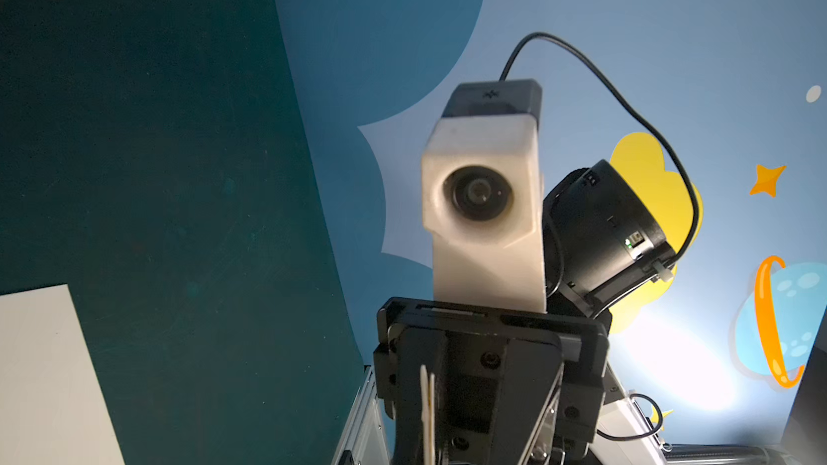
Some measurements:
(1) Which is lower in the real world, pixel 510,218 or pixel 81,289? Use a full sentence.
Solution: Of pixel 510,218 and pixel 81,289, pixel 81,289 is lower.
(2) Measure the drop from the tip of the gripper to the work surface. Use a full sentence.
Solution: To bring its tips level with the work surface, the hand must descend 0.214 metres.
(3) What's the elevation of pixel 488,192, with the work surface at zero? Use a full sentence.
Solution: Pixel 488,192 is 0.237 metres above the work surface.
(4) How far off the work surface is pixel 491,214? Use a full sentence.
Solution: Pixel 491,214 is 0.238 metres above the work surface.
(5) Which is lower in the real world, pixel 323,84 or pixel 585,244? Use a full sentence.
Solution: Of pixel 323,84 and pixel 585,244, pixel 323,84 is lower.
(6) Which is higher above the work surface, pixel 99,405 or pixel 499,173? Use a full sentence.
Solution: The one that's higher is pixel 499,173.
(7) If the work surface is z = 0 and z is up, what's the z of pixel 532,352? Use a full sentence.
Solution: Relative to the work surface, the height of pixel 532,352 is 0.251 metres.
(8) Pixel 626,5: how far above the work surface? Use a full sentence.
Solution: Measured up from the work surface, pixel 626,5 is at 0.501 metres.
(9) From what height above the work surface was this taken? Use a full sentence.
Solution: The lens's height over the work surface is 0.228 metres.
